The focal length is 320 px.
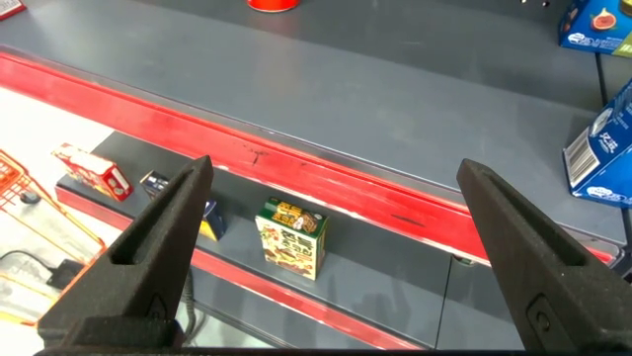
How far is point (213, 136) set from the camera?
11.87 inches

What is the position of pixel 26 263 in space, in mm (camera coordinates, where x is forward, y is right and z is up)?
(1245, -1137, -331)

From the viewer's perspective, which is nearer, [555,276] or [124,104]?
[555,276]

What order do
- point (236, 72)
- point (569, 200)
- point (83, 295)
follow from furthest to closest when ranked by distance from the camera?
point (236, 72) > point (569, 200) > point (83, 295)

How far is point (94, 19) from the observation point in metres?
0.397

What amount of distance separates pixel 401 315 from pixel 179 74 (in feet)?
1.657

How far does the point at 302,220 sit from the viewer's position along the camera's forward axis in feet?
1.782

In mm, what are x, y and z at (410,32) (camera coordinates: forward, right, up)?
(396, 110, 177)

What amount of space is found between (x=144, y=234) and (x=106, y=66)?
1.125ft

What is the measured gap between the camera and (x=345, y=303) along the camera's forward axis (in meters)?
0.579

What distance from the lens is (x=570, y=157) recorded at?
0.267 m

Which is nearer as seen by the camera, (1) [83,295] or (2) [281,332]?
(1) [83,295]

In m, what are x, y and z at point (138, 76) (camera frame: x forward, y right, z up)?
(0.336, -0.188, 0.105)

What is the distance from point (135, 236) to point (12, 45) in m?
0.434

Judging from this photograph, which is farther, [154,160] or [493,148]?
[154,160]

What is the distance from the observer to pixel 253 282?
24.68 inches

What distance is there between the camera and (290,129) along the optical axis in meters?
0.297

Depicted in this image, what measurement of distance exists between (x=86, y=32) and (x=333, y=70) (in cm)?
29.8

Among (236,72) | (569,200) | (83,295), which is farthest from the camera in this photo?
(236,72)

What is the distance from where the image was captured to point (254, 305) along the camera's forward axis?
36.66 inches

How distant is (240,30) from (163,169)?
0.476 meters

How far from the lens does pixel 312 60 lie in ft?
1.171

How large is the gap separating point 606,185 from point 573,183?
0.021 metres
